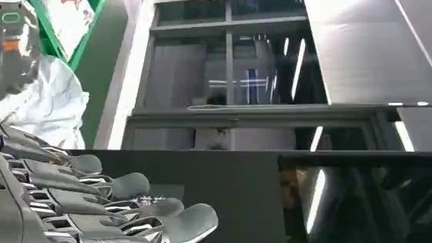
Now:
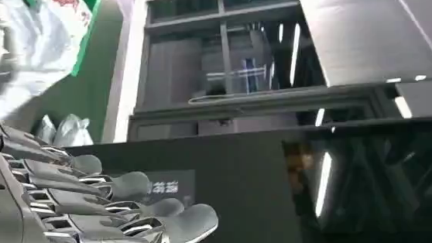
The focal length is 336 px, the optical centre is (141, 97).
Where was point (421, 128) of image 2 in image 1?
[421, 161]
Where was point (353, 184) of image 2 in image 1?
[348, 216]
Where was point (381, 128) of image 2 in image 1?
[382, 159]
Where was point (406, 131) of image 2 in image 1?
[408, 164]
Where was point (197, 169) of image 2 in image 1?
[186, 185]
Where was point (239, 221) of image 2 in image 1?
out of view
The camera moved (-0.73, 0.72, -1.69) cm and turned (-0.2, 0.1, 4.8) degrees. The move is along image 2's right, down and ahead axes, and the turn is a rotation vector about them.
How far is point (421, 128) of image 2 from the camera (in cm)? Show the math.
Match in image 1: (421, 161)
Lens distortion: small
Without the rotation = (421, 161) rotated by (0.2, -0.1, -4.8) degrees = (424, 136)
Parallax in y = 136 − 128 = 8 px, too small to triangulate
Estimated depth ≈ 34.4 cm
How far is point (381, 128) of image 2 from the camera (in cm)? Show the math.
Match in image 1: (382, 159)
Lens distortion: small
Without the rotation = (382, 159) rotated by (0.2, -0.1, -4.8) degrees = (385, 137)
Parallax in y = 137 − 128 = 9 px, too small to triangulate
Estimated depth ≈ 35.5 cm
